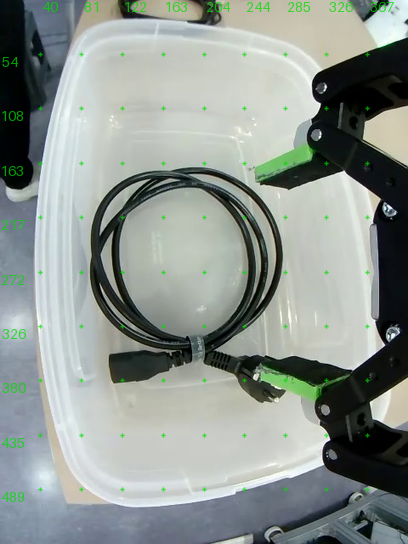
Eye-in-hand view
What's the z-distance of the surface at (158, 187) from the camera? approx. 10.1 inches
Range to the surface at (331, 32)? approx. 17.1 inches
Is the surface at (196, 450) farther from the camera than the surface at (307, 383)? yes
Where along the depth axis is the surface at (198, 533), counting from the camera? approx. 39.4 inches
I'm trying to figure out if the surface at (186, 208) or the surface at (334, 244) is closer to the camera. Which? the surface at (334, 244)
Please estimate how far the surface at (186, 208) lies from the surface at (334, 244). approx. 5.2 inches
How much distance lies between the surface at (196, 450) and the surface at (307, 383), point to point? approx. 4.8 inches
